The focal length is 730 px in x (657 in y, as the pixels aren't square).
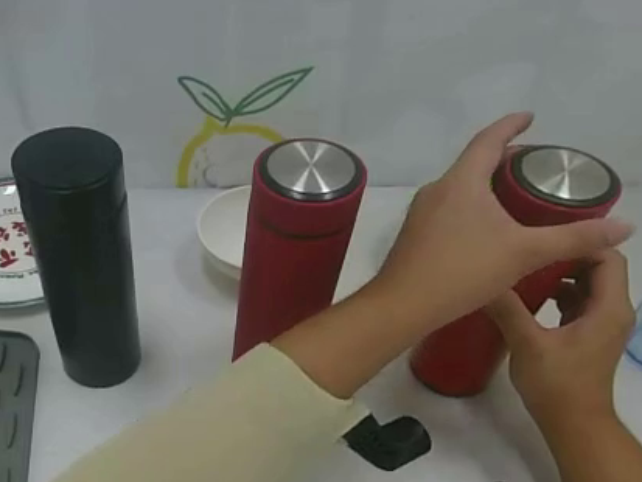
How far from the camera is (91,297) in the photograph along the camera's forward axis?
48.2cm

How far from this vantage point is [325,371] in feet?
1.28

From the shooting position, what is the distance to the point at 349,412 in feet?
1.32

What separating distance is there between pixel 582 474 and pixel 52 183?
0.38 meters

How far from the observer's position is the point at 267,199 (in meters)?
0.43

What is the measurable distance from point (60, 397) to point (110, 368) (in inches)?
1.84

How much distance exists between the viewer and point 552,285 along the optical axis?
1.687ft

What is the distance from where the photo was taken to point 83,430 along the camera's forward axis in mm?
514

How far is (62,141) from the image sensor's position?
0.41 metres

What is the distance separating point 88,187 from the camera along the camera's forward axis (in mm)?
411

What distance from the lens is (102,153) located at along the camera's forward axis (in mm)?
412

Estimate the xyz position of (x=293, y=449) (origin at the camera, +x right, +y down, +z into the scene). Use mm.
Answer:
(-13, 123, 382)

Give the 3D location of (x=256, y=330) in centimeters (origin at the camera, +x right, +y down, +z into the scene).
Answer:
(-4.3, 6.7, 49.9)

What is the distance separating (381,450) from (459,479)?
0.487 ft

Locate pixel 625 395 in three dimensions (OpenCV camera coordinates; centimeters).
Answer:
(23.8, 13.8, 62.4)
